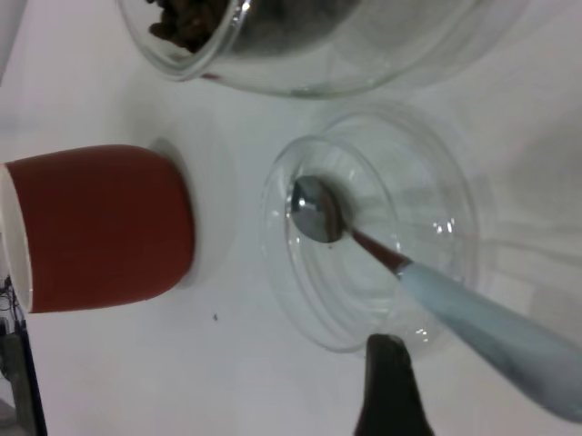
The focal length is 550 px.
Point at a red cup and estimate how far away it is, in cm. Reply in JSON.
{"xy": [97, 229], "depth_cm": 28.2}
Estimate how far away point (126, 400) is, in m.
0.481
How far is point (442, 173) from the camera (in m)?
0.171
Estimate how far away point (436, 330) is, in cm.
18.4
